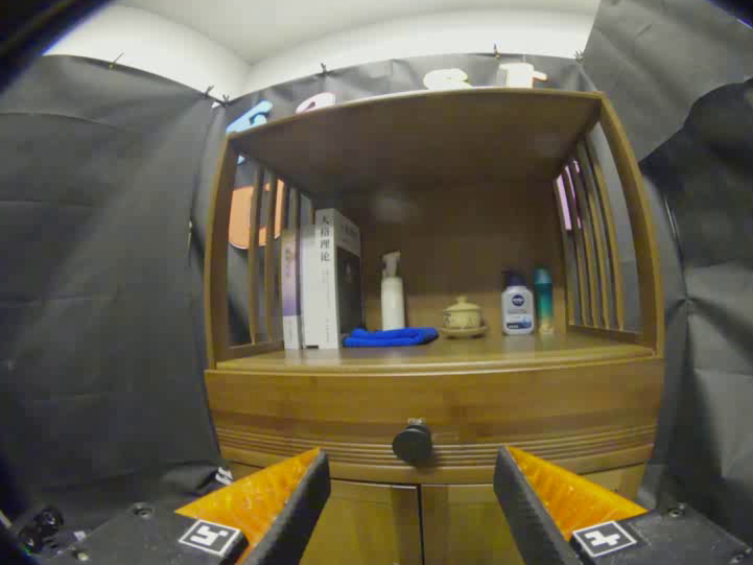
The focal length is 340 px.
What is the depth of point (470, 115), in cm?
41.8
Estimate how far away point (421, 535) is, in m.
0.31
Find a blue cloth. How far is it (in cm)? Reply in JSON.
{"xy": [389, 338], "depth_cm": 56.9}
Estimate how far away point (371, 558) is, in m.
0.32
